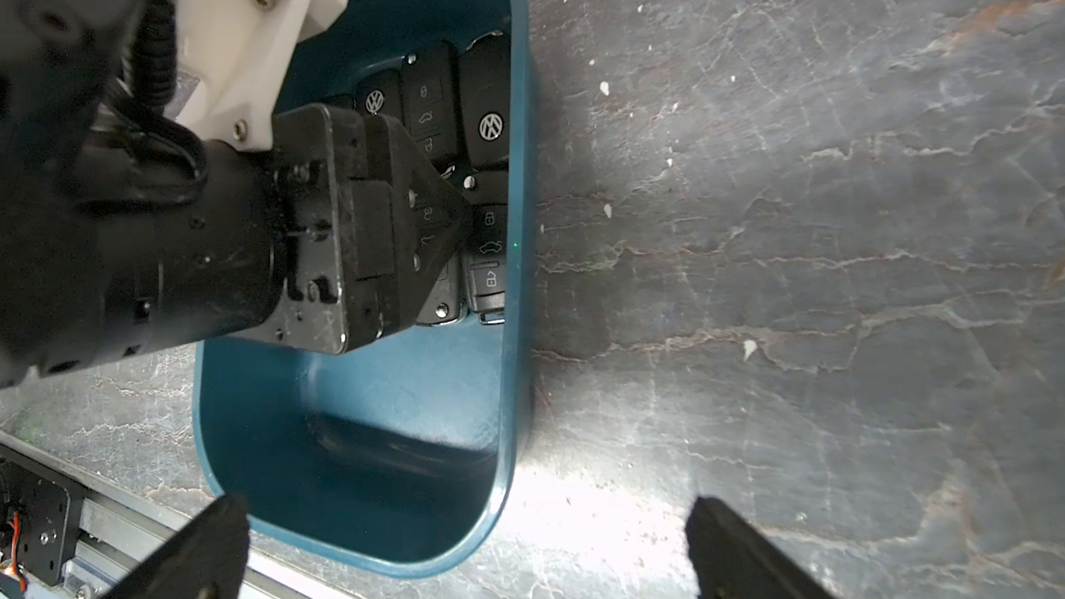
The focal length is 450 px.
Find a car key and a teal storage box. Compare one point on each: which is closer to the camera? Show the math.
Car key: pixel (486, 59), depth ≈ 22.7 cm
Teal storage box: pixel (365, 446), depth ≈ 25.0 cm
Compare the depths: 22.7 < 25.0
Closer to the camera: car key
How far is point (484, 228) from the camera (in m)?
0.214
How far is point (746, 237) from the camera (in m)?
0.191
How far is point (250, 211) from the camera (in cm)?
12.9
